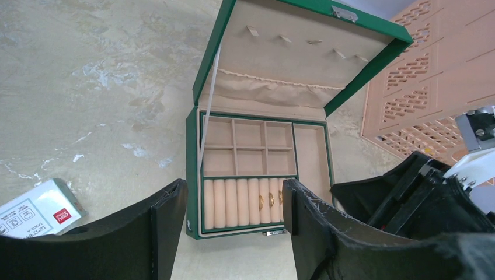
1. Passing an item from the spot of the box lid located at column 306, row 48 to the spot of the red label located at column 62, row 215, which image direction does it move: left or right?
Left
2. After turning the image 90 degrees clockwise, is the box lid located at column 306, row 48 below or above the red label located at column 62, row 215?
Below
